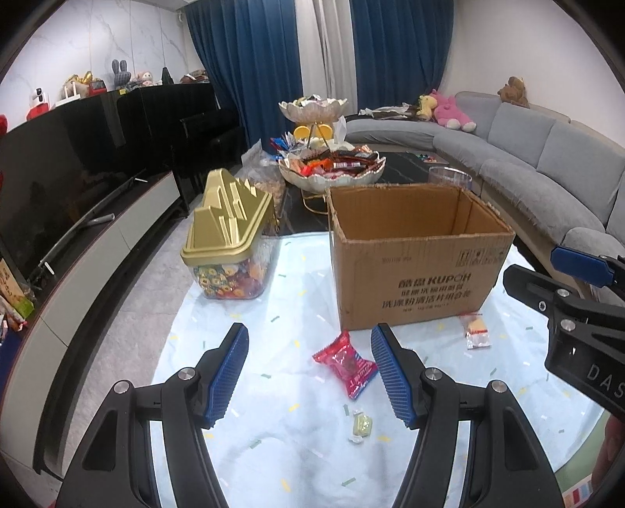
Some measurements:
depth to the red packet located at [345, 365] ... 25.8 centimetres
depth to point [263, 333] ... 33.4 centimetres
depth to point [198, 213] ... 31.5 centimetres
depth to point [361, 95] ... 210.8 centimetres
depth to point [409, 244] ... 22.5 centimetres
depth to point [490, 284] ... 26.8 centimetres
